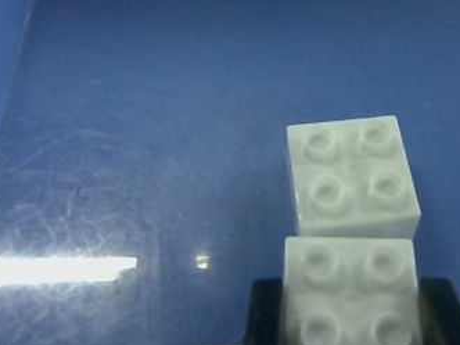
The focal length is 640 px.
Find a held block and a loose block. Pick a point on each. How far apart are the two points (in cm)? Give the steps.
Held block: pixel (351, 308), depth ≈ 15.0 cm
Loose block: pixel (351, 175), depth ≈ 17.3 cm
Gap across the image ≈ 2.8 cm
Depth gap = 17.3 - 15.0 = 2.3 cm
Straight-line distance = sqrt(gap across the image^2 + depth gap^2) = sqrt(2.8^2 + 2.3^2) = 3.6 cm
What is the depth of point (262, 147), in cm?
20.3
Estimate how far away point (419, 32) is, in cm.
23.3
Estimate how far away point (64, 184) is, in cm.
19.4
